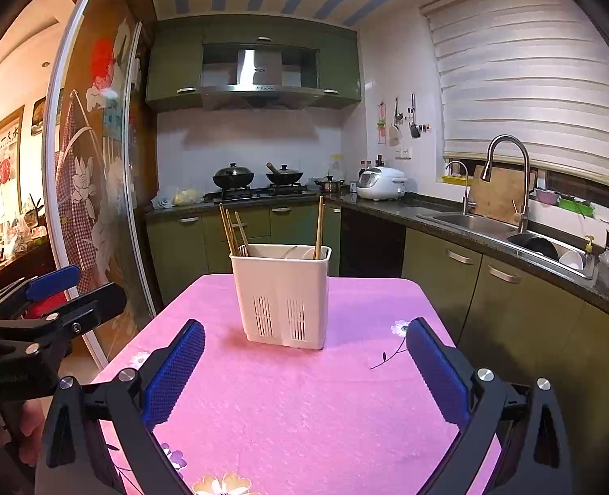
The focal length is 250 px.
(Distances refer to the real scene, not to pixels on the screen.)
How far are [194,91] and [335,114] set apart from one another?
138.6 cm

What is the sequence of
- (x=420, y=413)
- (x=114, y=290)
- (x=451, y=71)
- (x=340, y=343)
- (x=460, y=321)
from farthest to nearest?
(x=451, y=71)
(x=460, y=321)
(x=340, y=343)
(x=420, y=413)
(x=114, y=290)

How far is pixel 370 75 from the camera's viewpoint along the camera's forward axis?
1.722 metres

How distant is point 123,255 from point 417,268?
1.424m

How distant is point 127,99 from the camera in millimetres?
965

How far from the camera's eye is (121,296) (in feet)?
0.359

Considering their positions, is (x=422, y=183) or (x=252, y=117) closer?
(x=422, y=183)

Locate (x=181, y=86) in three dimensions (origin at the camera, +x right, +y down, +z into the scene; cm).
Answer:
(-87.7, -116.3, 134.7)

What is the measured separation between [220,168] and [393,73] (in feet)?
5.412

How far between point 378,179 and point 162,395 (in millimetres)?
1532

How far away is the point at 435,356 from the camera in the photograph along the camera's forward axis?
8.1 cm

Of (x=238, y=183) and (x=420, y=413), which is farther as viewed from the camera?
(x=238, y=183)

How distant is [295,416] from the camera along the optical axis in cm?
25.3

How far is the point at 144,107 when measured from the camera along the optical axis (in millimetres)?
1380

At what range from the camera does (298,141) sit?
2.164 metres

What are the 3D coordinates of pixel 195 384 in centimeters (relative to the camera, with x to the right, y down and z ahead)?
(-15.7, 19.6, 29.3)

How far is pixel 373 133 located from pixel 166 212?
5.596ft

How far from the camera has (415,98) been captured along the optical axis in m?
1.407

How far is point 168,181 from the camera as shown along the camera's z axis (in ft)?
6.024

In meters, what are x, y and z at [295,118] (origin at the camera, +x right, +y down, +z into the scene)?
(-0.086, -1.201, 2.094)

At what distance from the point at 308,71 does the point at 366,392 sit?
2.311 meters

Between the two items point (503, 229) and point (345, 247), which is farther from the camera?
point (345, 247)

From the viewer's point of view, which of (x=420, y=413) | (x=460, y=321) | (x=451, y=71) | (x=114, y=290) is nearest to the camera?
(x=114, y=290)
